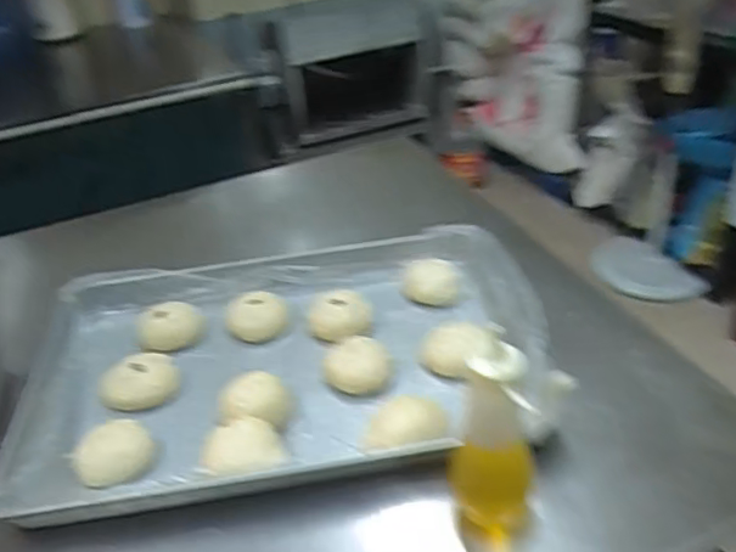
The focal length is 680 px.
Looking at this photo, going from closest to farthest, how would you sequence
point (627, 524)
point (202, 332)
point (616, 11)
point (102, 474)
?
point (627, 524) < point (102, 474) < point (202, 332) < point (616, 11)

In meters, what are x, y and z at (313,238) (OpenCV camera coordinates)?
(-0.098, -0.066, 1.212)

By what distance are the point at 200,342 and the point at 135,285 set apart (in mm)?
198

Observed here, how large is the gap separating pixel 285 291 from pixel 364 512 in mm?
397

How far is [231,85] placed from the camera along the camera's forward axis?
265.2 cm

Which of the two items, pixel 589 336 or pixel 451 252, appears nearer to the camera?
pixel 589 336

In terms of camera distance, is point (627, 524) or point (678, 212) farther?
point (678, 212)

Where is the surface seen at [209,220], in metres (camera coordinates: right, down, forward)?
(-0.330, -0.115, 1.415)

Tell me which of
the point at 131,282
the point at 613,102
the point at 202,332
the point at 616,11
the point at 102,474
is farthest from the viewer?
the point at 616,11

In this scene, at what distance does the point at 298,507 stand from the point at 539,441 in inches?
10.63

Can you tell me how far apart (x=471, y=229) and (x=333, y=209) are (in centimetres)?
26.8

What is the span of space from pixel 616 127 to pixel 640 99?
8.44 inches

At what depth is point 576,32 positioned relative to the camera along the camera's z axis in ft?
8.652

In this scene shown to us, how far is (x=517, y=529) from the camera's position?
0.646 metres

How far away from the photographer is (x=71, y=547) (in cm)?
70.8

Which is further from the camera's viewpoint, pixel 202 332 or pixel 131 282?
pixel 131 282

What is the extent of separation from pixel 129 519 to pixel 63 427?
190 millimetres

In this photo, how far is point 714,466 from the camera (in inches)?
27.67

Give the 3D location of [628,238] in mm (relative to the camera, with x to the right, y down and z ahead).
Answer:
(967, -138, 2523)

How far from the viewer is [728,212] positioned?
2051 millimetres

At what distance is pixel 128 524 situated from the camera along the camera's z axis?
71.9 cm

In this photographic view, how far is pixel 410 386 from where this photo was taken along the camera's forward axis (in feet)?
2.757

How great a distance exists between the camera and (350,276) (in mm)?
1040
